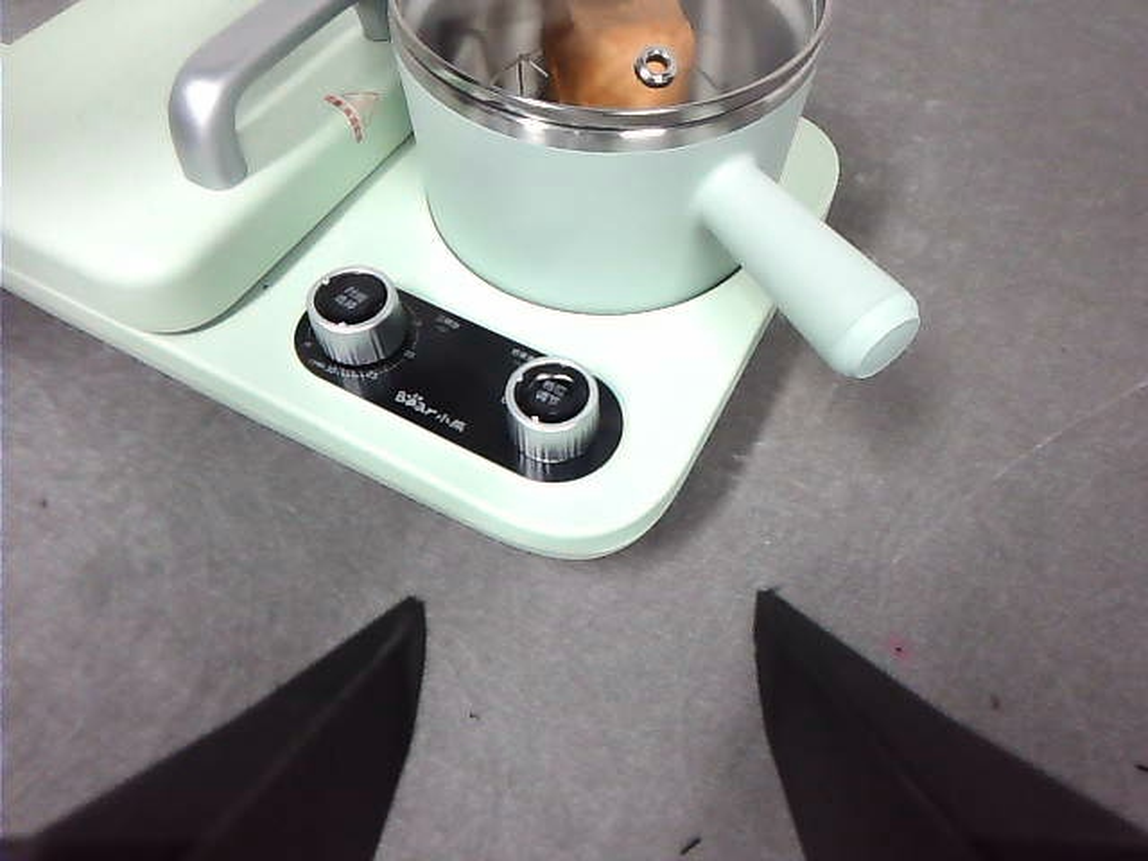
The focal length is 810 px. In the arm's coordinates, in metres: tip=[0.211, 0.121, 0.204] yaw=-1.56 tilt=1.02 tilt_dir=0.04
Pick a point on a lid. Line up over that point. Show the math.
Lid: pixel (556, 72)
Where the gripper would land: (607, 849)
Offset right in the image ≈ -0.017 m
Offset up in the image ≈ 0.250 m
Image right, in the arm's axes = (cos(yaw), sin(yaw)) = (cos(-1.56), sin(-1.56)) = (0.011, -1.000)
Image up, in the arm's axes = (-sin(yaw), cos(yaw)) = (1.000, 0.011)
Move = offset right * image right + offset up * image up = -0.017 * (0.011, -1.000) + 0.250 * (1.000, 0.011) = (0.250, 0.020) m
Target = tip + move = (0.211, 0.121) + (0.250, 0.020) = (0.461, 0.141) m
Distance to move = sqrt(0.250^2 + 0.020^2) = 0.251 m
Lined up before the move (within 0.02 m)? 0.251 >= 0.02, so no
